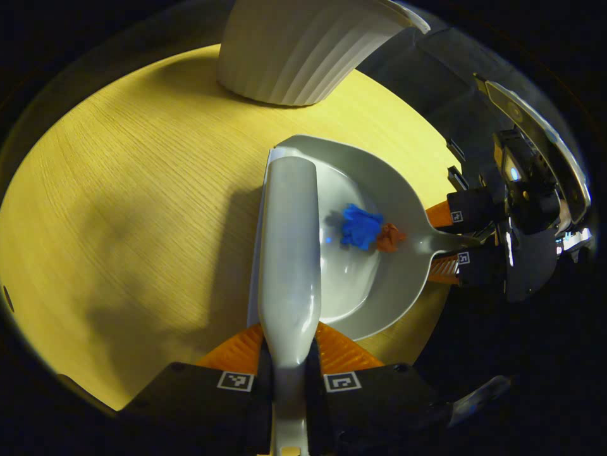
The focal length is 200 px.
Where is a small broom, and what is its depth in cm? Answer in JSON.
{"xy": [289, 253], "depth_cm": 11.2}
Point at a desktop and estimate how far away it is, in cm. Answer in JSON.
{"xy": [135, 209], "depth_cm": 14.8}
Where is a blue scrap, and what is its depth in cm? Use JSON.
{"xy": [360, 227], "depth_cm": 18.9}
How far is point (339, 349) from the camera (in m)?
0.093
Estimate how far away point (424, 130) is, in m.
0.298
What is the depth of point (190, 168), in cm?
17.0
